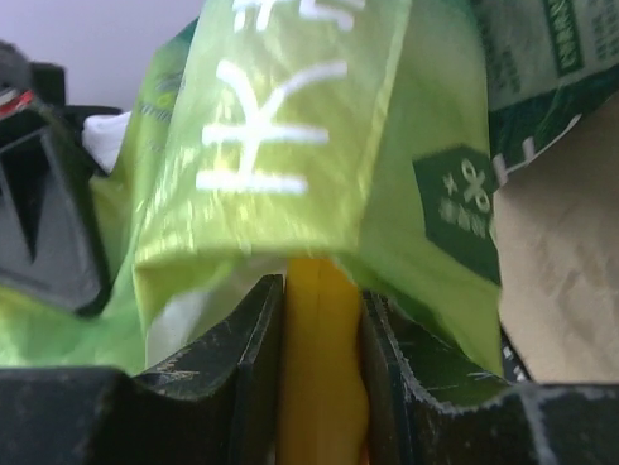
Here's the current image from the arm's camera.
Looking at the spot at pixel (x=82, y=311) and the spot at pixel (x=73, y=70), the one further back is the spot at pixel (x=73, y=70).
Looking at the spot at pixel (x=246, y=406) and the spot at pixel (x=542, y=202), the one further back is the spot at pixel (x=542, y=202).
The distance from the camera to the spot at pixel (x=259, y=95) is 11.5 centimeters.
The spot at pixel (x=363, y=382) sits 11.2 centimeters from the camera.
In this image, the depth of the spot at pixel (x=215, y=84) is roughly 12.2 centimeters.
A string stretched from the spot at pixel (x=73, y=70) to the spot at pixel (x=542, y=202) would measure 63.2 centimeters.
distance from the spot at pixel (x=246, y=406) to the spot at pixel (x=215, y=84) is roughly 8.0 centimeters
